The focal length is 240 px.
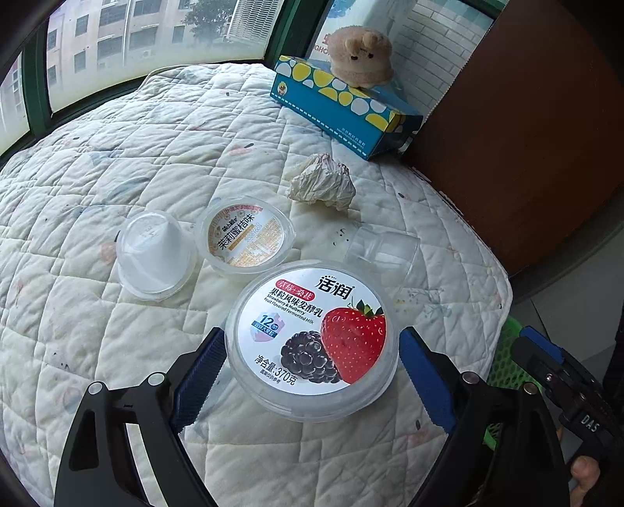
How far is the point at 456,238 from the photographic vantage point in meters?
0.303

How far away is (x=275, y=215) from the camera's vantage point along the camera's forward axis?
17.9 centimetres

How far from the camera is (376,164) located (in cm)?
32.7

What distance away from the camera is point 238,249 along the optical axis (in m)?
0.168

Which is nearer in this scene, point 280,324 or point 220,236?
point 280,324

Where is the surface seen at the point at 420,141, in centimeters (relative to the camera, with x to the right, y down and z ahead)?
(18.4, -20.8, 33.6)

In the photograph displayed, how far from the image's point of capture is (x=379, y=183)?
30.4cm

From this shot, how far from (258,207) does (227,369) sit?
122 millimetres

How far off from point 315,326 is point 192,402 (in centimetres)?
6.8

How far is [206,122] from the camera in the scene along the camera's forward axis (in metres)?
0.271

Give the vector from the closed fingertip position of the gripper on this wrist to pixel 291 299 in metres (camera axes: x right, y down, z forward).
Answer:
(-0.010, -0.017, -0.006)

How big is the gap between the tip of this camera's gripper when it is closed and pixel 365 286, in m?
0.038

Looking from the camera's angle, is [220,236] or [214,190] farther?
[214,190]

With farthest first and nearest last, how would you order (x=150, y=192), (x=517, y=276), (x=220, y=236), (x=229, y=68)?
(x=229, y=68) → (x=517, y=276) → (x=150, y=192) → (x=220, y=236)

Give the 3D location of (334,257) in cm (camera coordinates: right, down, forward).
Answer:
(2.1, -0.7, 21.7)

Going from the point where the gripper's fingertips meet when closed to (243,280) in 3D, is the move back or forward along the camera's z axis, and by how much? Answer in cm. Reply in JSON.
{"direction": "forward", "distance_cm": 5.0}

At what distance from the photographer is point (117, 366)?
0.377 ft

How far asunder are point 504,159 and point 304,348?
1.256ft

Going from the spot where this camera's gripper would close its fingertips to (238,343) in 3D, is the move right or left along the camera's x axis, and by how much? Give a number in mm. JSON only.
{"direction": "left", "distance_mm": 35}

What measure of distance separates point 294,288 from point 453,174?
1.164 ft

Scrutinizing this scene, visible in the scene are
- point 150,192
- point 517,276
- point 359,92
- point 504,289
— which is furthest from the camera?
point 517,276

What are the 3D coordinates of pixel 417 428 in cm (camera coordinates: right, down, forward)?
(9.0, 13.8, 15.5)

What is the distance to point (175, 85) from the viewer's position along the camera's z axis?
30.3cm

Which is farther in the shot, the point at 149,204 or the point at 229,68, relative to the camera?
the point at 229,68

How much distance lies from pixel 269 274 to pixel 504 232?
1.286 ft

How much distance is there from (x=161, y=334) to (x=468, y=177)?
442mm

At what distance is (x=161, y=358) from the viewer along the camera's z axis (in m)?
0.131
